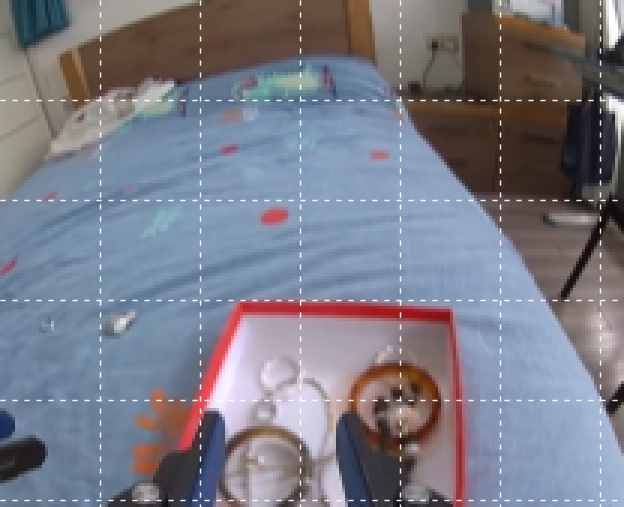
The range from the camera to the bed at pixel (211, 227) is 0.6 m.
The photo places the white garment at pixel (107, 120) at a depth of 1.3 m.
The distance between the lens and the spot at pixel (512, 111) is 1.4 m.
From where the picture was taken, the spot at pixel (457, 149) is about 1.5 m away.
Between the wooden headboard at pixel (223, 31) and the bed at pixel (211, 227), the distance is 1.4 m.
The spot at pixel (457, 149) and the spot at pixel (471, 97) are 0.3 m apart.
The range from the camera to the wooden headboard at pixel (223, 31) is 1.5 m.
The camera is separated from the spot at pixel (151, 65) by 1.6 m.
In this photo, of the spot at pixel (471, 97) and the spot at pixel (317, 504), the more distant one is the spot at pixel (471, 97).
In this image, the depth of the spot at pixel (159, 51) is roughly 1.6 m.
